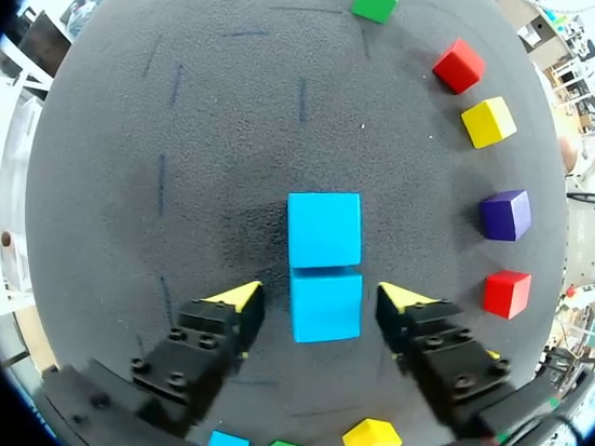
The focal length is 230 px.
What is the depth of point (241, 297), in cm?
8.9
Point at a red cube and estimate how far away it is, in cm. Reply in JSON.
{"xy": [461, 68], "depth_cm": 12.2}
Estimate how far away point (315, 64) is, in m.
0.129
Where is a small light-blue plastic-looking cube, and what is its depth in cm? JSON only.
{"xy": [324, 221], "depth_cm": 9.1}
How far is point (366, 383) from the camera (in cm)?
11.6
